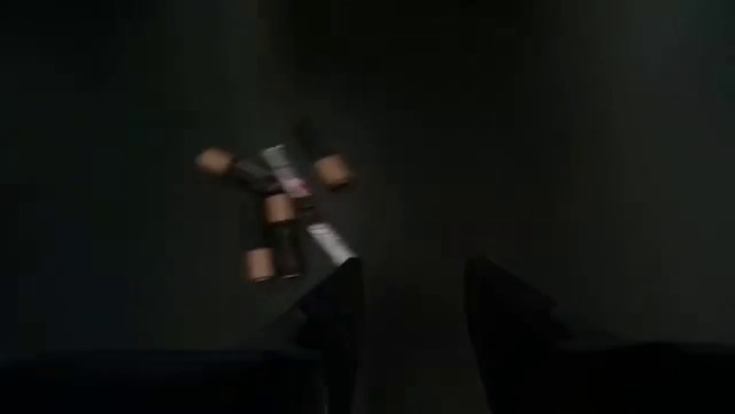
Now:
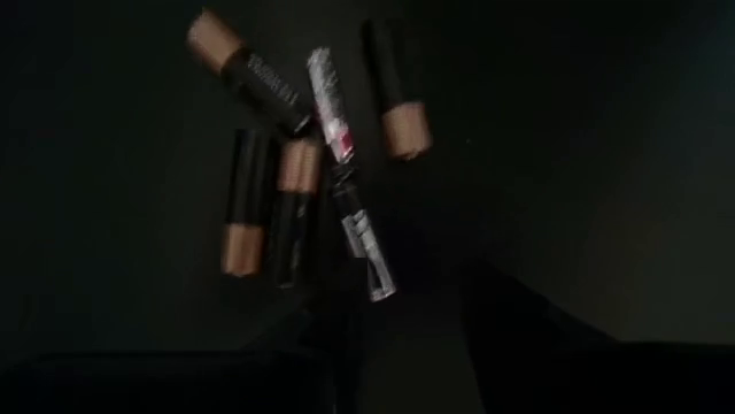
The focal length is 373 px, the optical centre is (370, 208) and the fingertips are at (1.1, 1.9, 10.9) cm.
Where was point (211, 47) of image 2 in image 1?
[213, 164]
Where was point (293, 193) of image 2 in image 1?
[278, 223]
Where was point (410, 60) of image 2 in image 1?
[325, 135]
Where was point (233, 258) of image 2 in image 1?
[255, 269]
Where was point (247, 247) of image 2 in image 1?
[262, 261]
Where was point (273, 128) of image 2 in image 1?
[257, 194]
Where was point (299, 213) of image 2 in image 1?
[285, 233]
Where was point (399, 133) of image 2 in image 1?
[328, 173]
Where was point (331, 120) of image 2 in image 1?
[291, 179]
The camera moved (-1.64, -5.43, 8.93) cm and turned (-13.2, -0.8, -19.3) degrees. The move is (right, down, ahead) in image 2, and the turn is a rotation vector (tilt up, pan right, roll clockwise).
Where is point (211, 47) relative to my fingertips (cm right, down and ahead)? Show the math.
In image 1: (213, 164)
Lens distortion: small
Corrected for the turn = (213, 164) rotated by (13.2, 0.8, 19.3) degrees = (248, 21)
Parallax in x = 248 - 211 = 37 px
Pixels from centre = 248 - 370 = -122 px
Depth = (focal length * move right - pixels from centre * move ahead) / parallax = (373 * (-1.64) - (-122) * 8.93) / 37 = (-611.72 - (-1089.46)) / 37 = 477.74 / 37 = 12.9 cm
Right of the camera = (x - centre x) * depth / focal length = (211 - 370) * 12.9 / 373 = -5.5 cm
Down from the camera = (y - centre y) * depth / focal length = (47 - 208) * 12.9 / 373 = -5.6 cm
From the fingertips = (right, down, depth) - fingertips = (-5.5, -5.6, 12.9) - (1.1, 1.9, 10.9) = (-6.6, -7.5, 2.0) cm
Between the fingers? no
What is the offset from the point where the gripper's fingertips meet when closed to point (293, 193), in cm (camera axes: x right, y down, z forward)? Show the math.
In image 1: (278, 223)
Lens distortion: small
Corrected for the turn = (278, 223) rotated by (13.2, 0.8, 19.3) degrees = (296, 106)
Parallax in y = 106 - 193 = -87 px
Pixels from centre = 106 - 208 = -102 px
Depth = (focal length * move down - pixels from centre * move ahead) / parallax = (373 * (-5.43) - (-102) * 8.93) / (-87) = (-2025.39 - (-910.86)) / (-87) = -1114.53 / (-87) = 12.8 cm
Right of the camera = (x - centre x) * depth / focal length = (293 - 370) * 12.8 / 373 = -2.6 cm
Down from the camera = (y - centre y) * depth / focal length = (193 - 208) * 12.8 / 373 = -0.5 cm
From the fingertips = (right, down, depth) - fingertips = (-2.6, -0.5, 12.8) - (1.1, 1.9, 10.9) = (-3.7, -2.4, 1.9) cm
Between the fingers? no
